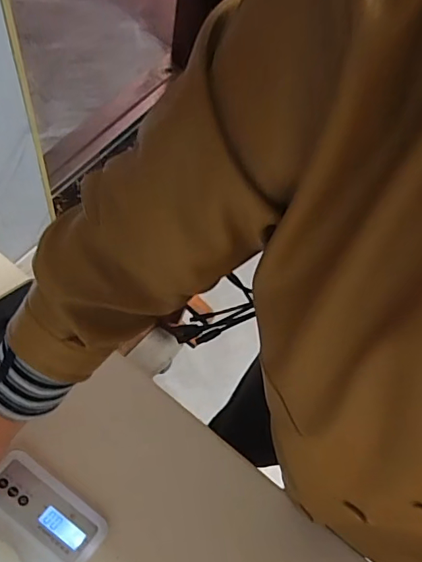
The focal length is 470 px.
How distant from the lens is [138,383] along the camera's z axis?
0.53 metres

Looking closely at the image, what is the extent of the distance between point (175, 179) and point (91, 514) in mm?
374

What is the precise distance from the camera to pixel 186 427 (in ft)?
1.73

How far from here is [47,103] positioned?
1824mm

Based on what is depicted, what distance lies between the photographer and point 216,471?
0.51 meters

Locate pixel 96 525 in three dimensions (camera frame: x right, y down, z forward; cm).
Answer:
(-12.3, 26.4, 44.9)

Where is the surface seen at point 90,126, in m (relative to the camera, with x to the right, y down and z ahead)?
(-0.448, -0.508, 1.806)

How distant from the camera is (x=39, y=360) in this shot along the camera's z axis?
0.34 metres

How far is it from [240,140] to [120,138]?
1.69 meters

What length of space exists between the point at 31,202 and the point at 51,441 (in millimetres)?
966

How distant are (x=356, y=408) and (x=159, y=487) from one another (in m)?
0.32

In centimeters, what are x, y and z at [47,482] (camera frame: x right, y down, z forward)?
(-18.0, 22.2, 46.2)

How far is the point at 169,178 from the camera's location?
0.851 feet

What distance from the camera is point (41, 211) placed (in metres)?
1.37

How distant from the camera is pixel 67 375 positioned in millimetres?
355

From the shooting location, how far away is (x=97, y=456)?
49.1 centimetres

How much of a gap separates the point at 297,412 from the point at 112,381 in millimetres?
281

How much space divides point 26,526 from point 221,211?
0.39 metres
